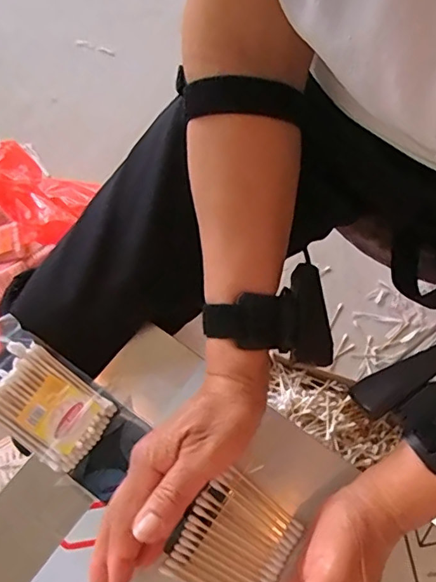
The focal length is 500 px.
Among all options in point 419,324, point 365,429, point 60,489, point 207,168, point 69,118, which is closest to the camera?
point 207,168

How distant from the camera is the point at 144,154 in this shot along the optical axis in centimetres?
39.8

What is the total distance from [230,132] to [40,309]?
0.192 metres

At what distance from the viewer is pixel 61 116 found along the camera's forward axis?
3.436 feet

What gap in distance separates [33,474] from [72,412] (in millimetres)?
52

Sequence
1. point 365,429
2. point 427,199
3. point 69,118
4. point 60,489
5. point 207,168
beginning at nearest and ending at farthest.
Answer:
point 207,168 < point 60,489 < point 427,199 < point 365,429 < point 69,118

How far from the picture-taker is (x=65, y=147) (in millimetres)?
1041

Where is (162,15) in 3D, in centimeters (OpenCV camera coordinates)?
(-11.8, -58.8, 112.1)

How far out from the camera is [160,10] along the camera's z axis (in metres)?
1.128

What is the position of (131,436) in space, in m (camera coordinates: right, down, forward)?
(-0.063, 0.107, 0.366)

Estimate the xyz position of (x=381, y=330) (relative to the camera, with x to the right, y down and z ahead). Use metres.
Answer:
(0.288, 0.071, 0.868)

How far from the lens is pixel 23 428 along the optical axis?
1.153 ft

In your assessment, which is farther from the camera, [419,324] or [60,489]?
[419,324]

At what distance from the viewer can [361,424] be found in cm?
77.6

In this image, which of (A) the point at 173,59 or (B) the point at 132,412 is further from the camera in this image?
(A) the point at 173,59

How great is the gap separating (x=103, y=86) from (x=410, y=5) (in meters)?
0.984

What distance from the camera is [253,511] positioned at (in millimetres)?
345

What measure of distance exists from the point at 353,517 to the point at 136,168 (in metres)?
0.287

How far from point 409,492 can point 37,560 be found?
0.247 m

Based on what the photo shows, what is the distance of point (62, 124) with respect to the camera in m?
1.045

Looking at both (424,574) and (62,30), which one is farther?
(62,30)

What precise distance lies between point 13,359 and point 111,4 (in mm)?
1033

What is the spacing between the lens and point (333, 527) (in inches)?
10.81
